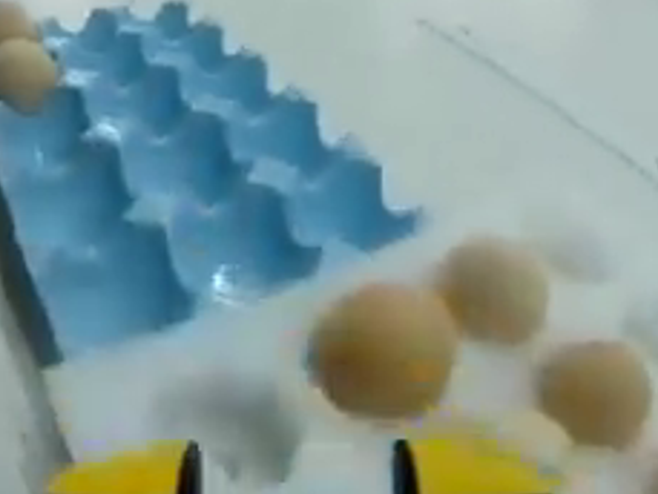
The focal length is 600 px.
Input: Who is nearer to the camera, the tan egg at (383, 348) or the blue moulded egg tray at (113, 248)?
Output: Closer: the tan egg
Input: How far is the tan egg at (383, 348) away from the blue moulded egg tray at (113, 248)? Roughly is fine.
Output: My estimate is 4 inches.
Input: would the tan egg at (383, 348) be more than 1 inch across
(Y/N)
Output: Y.
